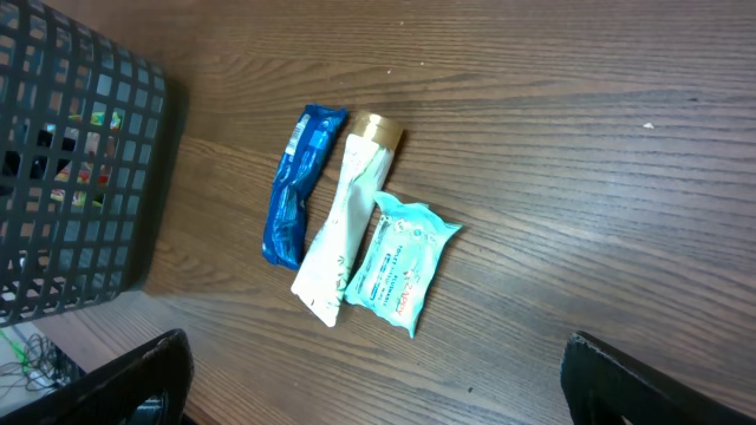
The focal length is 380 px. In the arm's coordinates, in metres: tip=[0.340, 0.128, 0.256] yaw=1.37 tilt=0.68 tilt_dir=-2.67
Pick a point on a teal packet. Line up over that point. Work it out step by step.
Teal packet: at (390, 283)
Going straight down, the gripper lands at: (515, 276)
Error right in the image: about -0.105 m
Error up in the image: about -0.009 m
Image right, in the arm's axes = (cos(yaw), sin(yaw)) = (cos(1.37), sin(1.37)) = (0.199, 0.980)
Image up, in the arm's axes = (-sin(yaw), cos(yaw)) = (-0.980, 0.199)
Move = error right * image right + error up * image up = -0.105 * (0.199, 0.980) + (-0.009) * (-0.980, 0.199) = (-0.012, -0.105) m
Target = tip + move = (0.340, 0.128) + (-0.012, -0.105) = (0.328, 0.023) m
Length of the move = sqrt((-0.012)^2 + (-0.105)^2) = 0.106 m
Lined up to begin with (within 0.02 m)? 0.106 >= 0.02, so no
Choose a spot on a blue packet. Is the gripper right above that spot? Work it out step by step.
Blue packet: at (321, 119)
Going straight down, the gripper lands at: (515, 276)
Error right in the image: about -0.192 m
Error up in the image: about 0.162 m
Image right, in the arm's axes = (cos(yaw), sin(yaw)) = (cos(1.37), sin(1.37)) = (0.199, 0.980)
Image up, in the arm's axes = (-sin(yaw), cos(yaw)) = (-0.980, 0.199)
Move = error right * image right + error up * image up = -0.192 * (0.199, 0.980) + 0.162 * (-0.980, 0.199) = (-0.197, -0.156) m
Target = tip + move = (0.340, 0.128) + (-0.197, -0.156) = (0.143, -0.028) m
Length of the move = sqrt((-0.197)^2 + (-0.156)^2) = 0.251 m
Lined up (within 0.02 m)? 0.251 >= 0.02, so no
